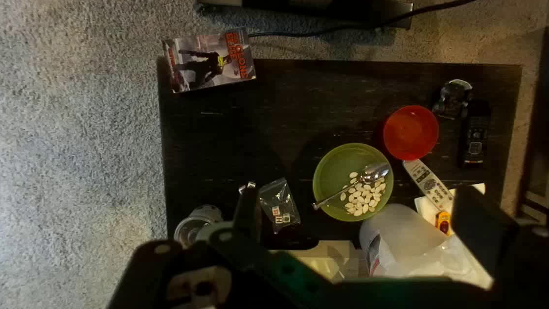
**Question:** Estimate the true distance between the surface at [231, 141] and the surface at [188, 285]. Answer in centimetres.
**Answer:** 70.9 cm or so.

**Question:** Quick one: depth of the green bowl? Answer in centimetres. If something is missing from the image, reply "none".
**Answer:** About 80.9 cm.

**Question:** Point to a small bag, then give the depth in centimetres. If something is missing from the image, reply "none".
**Answer:** [280, 205], 83.6 cm

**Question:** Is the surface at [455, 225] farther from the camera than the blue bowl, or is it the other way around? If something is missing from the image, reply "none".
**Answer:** none

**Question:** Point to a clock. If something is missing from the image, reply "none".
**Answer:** none

**Question:** What's the distance to the surface at [495, 267] from the camera position? Answer in centimetres.
**Answer:** It's 12.4 cm away.

